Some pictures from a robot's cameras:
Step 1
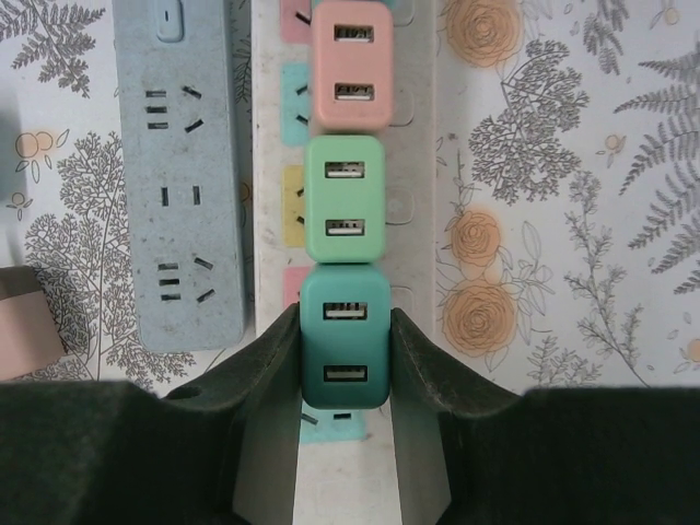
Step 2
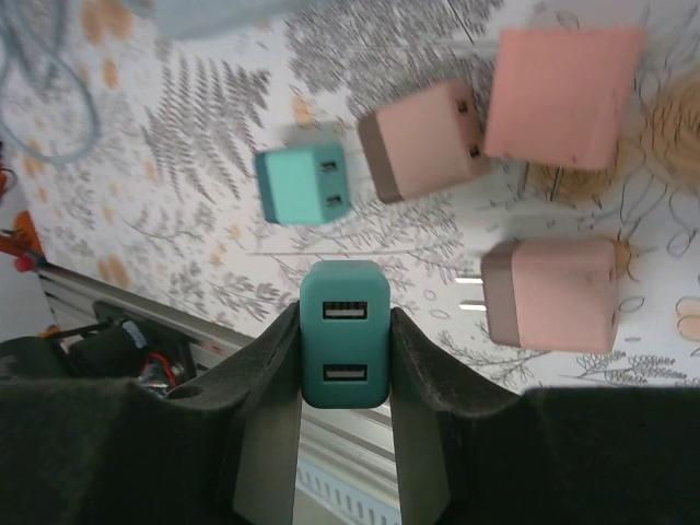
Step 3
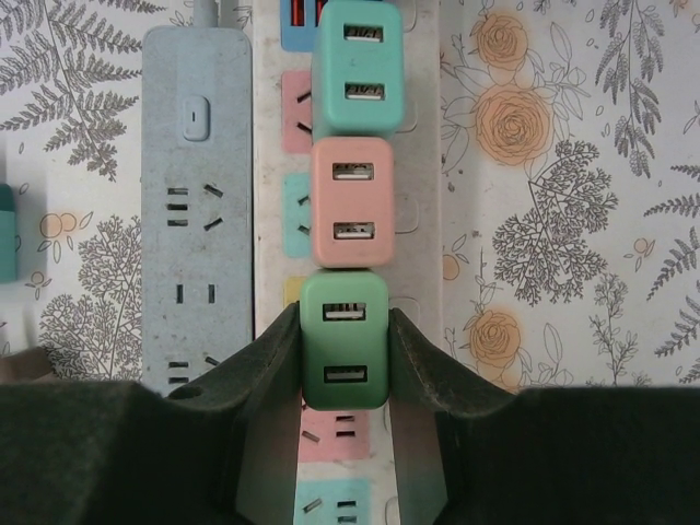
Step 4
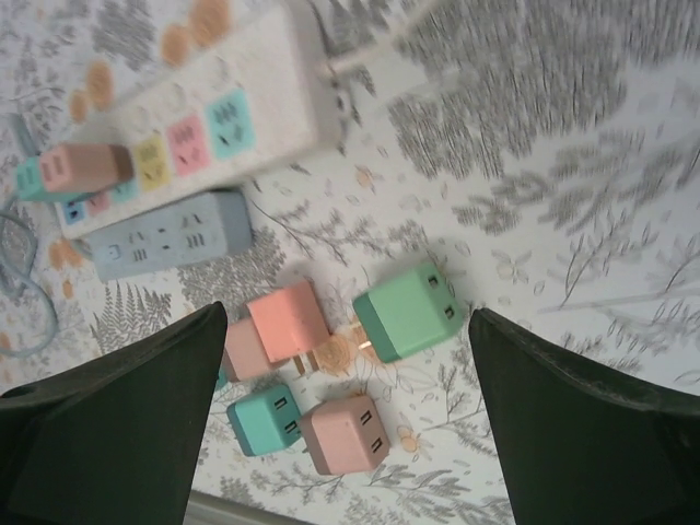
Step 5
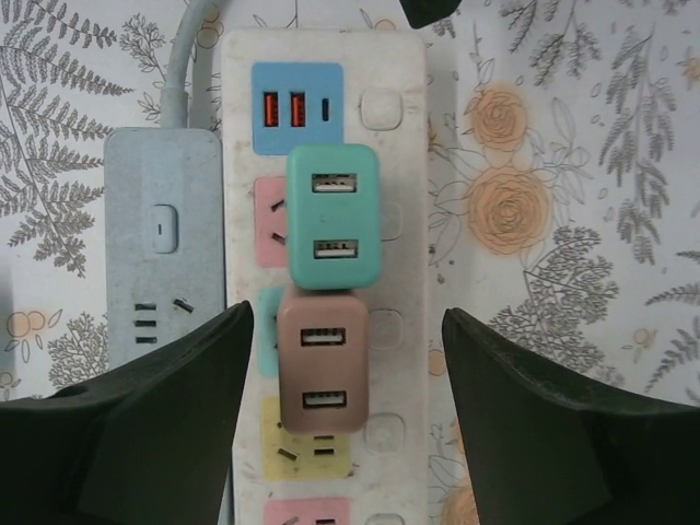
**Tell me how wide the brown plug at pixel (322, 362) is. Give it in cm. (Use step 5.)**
Just about 2.5 cm.

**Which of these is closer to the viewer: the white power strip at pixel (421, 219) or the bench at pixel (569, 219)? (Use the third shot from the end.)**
The white power strip is closer to the camera.

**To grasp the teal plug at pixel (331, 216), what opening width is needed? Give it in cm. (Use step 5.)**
Close to 2.5 cm.

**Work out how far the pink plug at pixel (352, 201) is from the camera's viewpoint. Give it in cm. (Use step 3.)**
The camera is 13.1 cm from the pink plug at pixel (352, 201).

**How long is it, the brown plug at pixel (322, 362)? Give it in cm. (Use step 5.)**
Estimated 4.1 cm.

